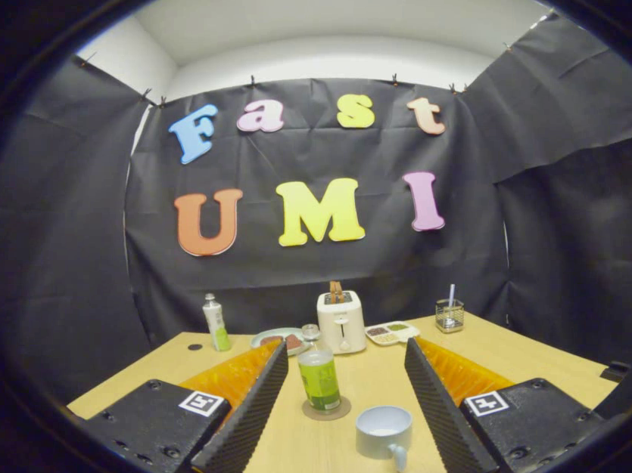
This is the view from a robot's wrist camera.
The 3D distance between the tube at column 215, row 323 and the white toaster at column 341, row 321 comes to 15.5 in.
The photo places the green-labelled bottle at column 319, row 378 at a depth of 13.3 in.
Relative to the camera, point column 296, row 112 sits at a depth of 41.1 in.
The distance from point column 523, row 315 to the compartment tray at column 391, row 333 is 29.0 in.
The distance separating point column 429, row 143 and the green-labelled bottle at column 319, row 378 is roughly 47.2 in.
For the white toaster at column 341, row 321 versus point column 306, row 415, closer to the camera is point column 306, row 415.
The distance between the lens and the compartment tray at column 391, row 333 is 26.9 in.
